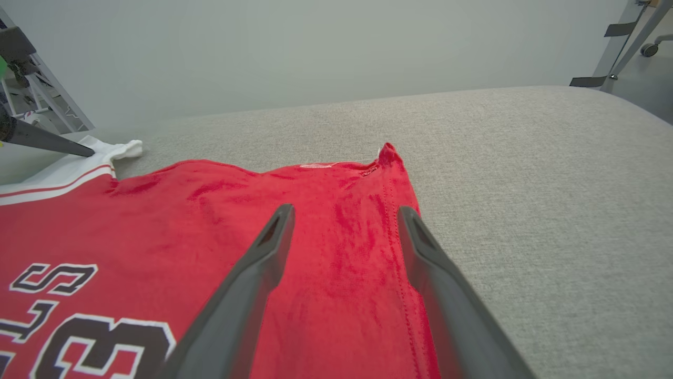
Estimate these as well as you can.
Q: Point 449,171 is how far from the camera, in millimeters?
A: 199 millimeters
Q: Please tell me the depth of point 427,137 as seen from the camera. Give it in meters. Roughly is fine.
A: 0.24 meters
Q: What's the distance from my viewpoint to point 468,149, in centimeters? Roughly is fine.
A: 22 centimeters
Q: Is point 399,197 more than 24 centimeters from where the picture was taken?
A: No
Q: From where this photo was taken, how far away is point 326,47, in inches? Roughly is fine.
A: 18 inches
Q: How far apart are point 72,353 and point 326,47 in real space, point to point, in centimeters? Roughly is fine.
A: 48 centimeters
